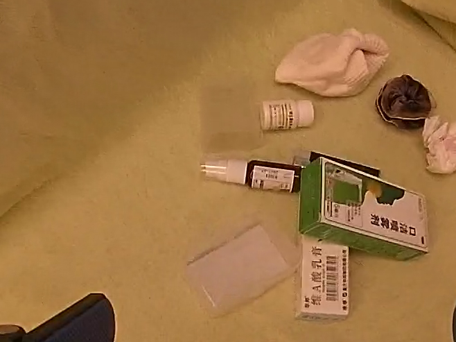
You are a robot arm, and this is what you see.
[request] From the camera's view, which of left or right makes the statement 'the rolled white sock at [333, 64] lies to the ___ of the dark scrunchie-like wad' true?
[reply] Left
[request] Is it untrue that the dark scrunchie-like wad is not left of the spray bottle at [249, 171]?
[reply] No
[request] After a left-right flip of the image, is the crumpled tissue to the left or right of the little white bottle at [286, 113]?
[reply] Left
